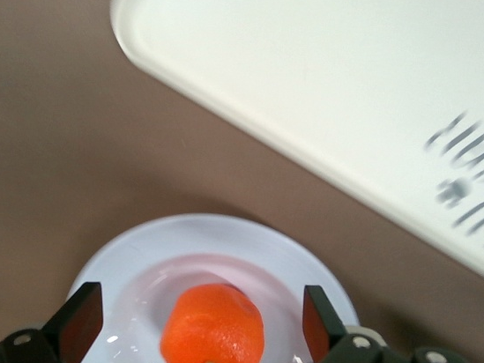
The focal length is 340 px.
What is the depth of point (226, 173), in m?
0.252
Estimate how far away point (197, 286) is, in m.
0.249
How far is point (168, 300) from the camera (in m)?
0.258
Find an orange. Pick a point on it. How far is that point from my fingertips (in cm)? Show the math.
Where the fingertips would meet: pixel (203, 303), depth ~ 16.4 cm
Orange: pixel (211, 332), depth ~ 20.8 cm
Forward = object depth - fingertip depth = 20.8 - 16.4 = 4.4 cm
Right of the fingertips ~ 0.2 cm
Down from the fingertips ~ 3.4 cm
Distance = sqrt(forward**2 + right**2 + down**2) = sqrt(4.4**2 + 0.2**2 + 3.4**2) = 5.6 cm
